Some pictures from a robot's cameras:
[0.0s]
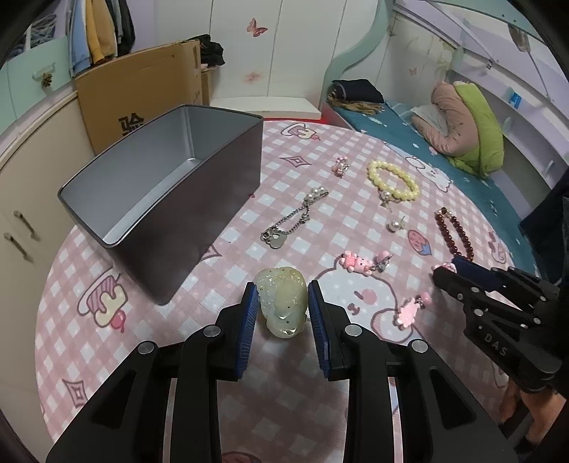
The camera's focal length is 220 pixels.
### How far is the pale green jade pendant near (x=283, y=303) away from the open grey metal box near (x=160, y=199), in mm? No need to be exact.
83

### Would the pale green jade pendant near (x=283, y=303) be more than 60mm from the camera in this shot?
Yes

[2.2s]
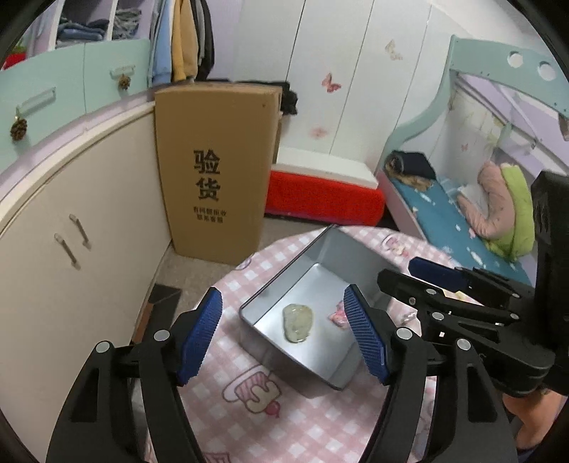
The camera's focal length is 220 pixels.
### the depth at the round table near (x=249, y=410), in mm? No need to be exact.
146

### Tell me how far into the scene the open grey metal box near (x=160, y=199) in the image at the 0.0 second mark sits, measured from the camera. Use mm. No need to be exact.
93

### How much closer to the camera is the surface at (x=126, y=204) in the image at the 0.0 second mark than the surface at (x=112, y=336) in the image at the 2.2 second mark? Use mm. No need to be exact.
386

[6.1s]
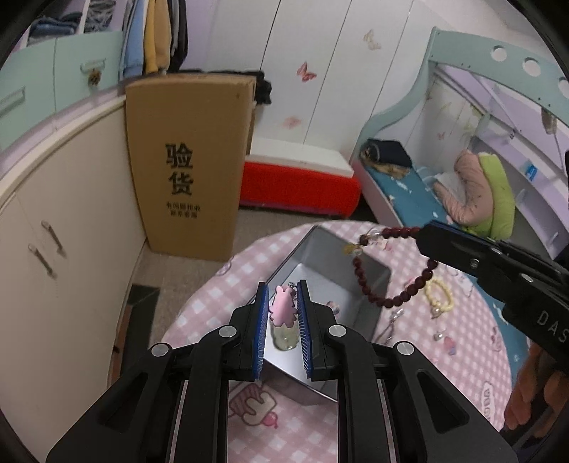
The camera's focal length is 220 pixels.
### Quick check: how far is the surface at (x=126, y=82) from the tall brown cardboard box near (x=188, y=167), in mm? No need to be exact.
483

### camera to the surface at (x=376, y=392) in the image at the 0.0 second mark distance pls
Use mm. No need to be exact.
47

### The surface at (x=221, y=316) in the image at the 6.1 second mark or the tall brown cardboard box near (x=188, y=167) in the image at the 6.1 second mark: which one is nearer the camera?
surface at (x=221, y=316) in the image at the 6.1 second mark

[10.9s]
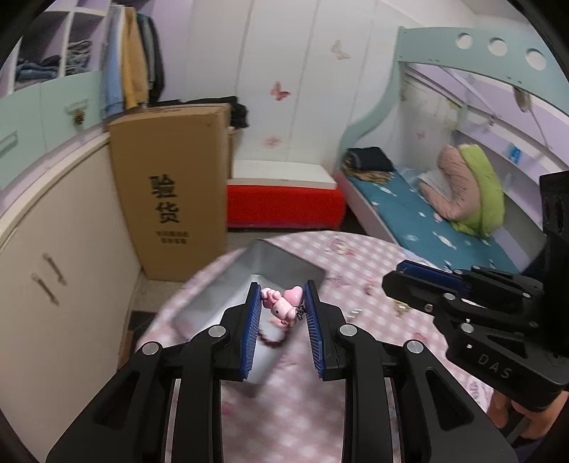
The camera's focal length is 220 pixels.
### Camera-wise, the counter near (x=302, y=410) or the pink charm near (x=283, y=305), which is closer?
pink charm

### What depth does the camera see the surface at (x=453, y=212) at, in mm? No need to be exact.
1098

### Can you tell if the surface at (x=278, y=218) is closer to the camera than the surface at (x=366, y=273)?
No

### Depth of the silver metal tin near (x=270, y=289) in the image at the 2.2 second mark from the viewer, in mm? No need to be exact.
189

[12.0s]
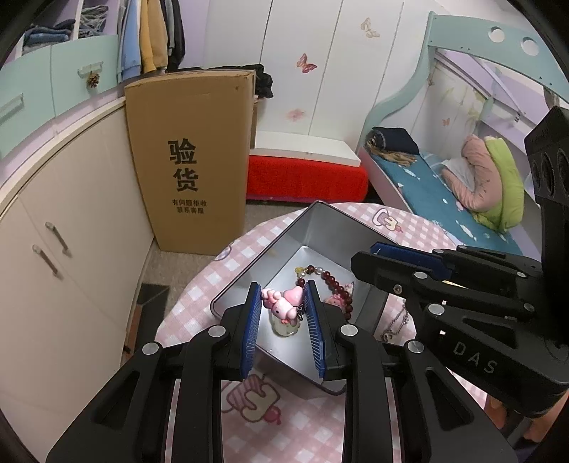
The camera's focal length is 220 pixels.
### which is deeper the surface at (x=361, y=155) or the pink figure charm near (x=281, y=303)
surface at (x=361, y=155)

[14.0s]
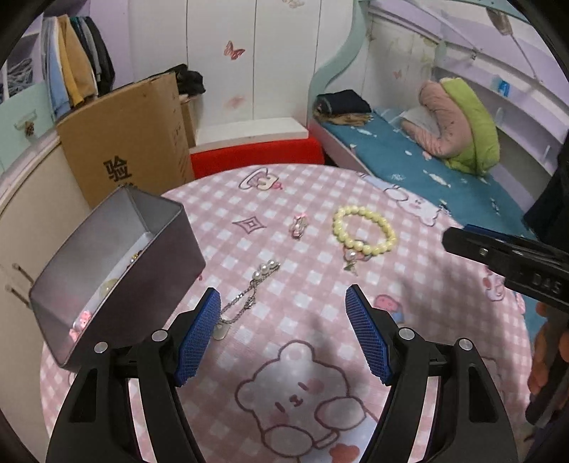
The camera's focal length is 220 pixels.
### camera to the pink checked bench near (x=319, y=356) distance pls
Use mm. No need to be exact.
141

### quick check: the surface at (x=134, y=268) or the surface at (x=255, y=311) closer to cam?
surface at (x=134, y=268)

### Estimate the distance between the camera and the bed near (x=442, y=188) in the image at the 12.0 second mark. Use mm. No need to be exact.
1162

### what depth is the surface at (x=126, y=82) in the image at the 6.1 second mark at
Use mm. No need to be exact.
536

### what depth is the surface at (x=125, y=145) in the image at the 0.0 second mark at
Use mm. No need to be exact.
135

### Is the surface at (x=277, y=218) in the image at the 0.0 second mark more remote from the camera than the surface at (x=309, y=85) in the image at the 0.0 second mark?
No

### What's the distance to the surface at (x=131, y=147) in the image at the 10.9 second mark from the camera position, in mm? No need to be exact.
603

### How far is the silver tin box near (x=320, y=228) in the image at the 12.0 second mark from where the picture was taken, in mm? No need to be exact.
228

